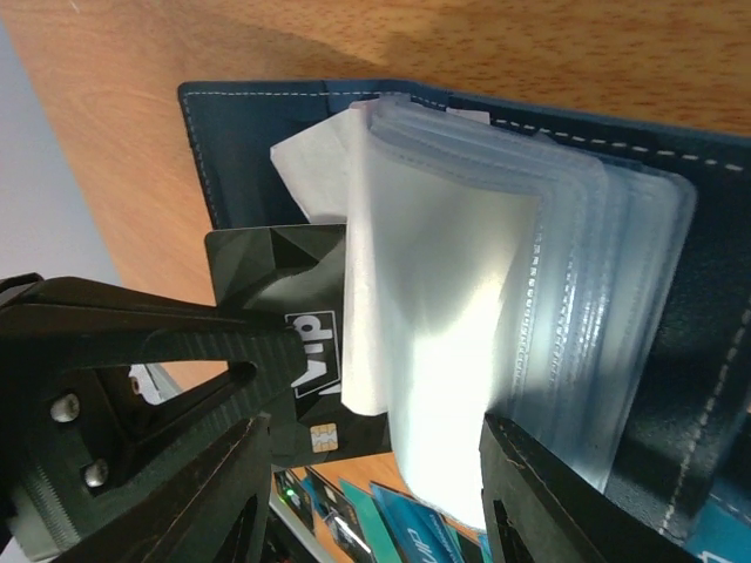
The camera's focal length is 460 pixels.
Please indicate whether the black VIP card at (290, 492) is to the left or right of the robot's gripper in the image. Left
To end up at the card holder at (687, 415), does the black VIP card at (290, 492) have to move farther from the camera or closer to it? Closer
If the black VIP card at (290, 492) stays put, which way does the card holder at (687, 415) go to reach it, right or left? Left
